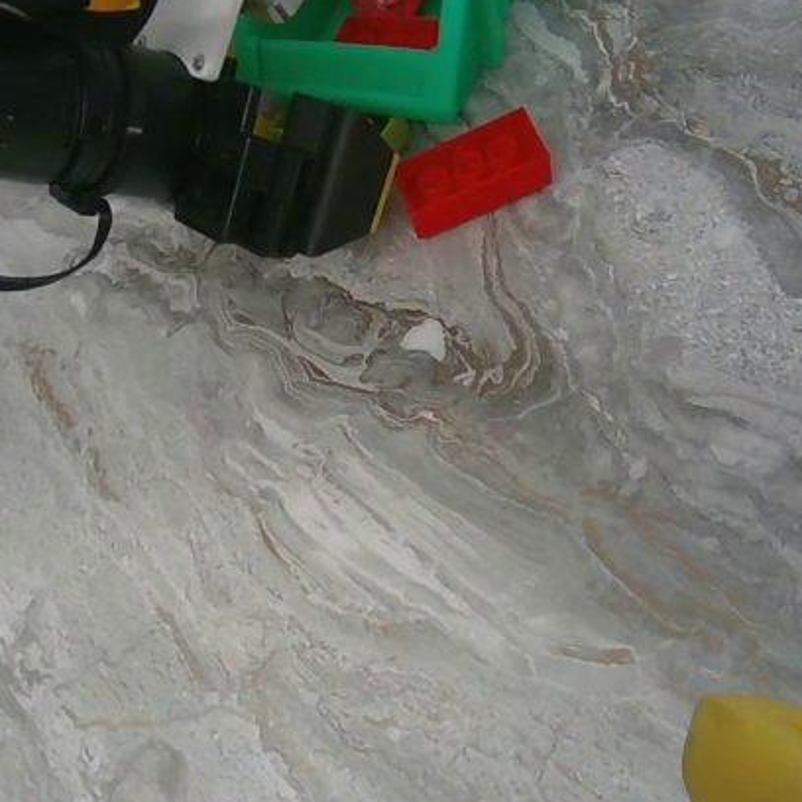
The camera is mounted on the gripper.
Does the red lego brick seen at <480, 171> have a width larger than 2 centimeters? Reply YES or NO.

YES

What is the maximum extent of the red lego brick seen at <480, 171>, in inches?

2.6 inches.

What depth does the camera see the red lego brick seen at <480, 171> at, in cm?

Maybe 33.9 centimeters.

